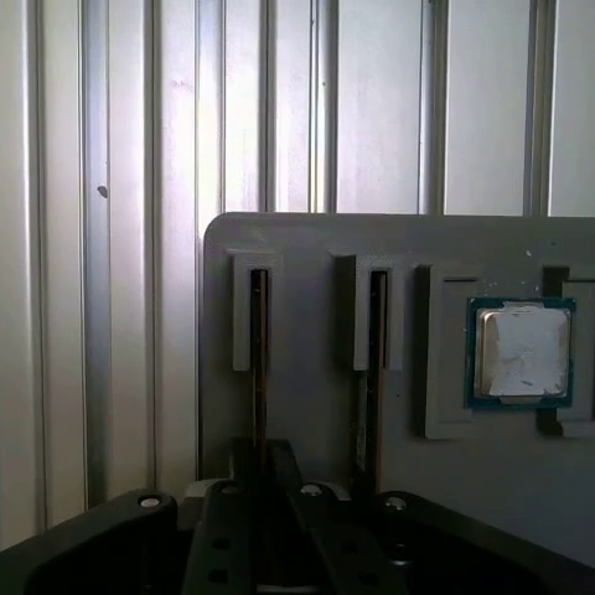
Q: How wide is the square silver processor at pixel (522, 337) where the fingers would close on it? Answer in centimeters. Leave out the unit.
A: 3.2
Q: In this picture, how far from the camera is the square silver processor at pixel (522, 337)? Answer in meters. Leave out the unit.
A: 0.158
